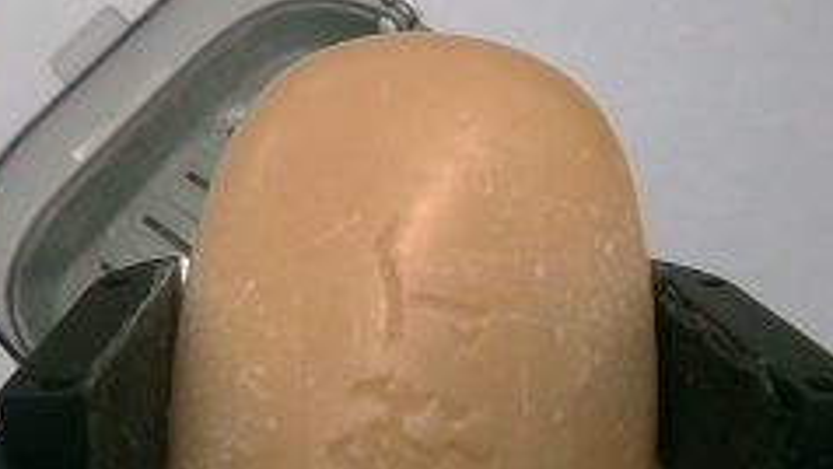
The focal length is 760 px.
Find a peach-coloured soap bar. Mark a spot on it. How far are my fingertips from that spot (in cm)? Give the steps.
Where the fingertips would meet: at (390, 300), depth ≈ 10.8 cm
Peach-coloured soap bar: at (414, 379), depth ≈ 7.7 cm
Ahead = object depth − fingertip depth = 7.7 − 10.8 = -3.1 cm
Right of the fingertips ≈ 0.1 cm
Down from the fingertips ≈ 0.9 cm
Total distance = √(ahead² + right² + down²) = √((-3.1)² + 0.1² + 0.9²) = 3.2 cm
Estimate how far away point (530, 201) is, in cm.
8.5
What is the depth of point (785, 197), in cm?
22.8
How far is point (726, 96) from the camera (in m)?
0.237
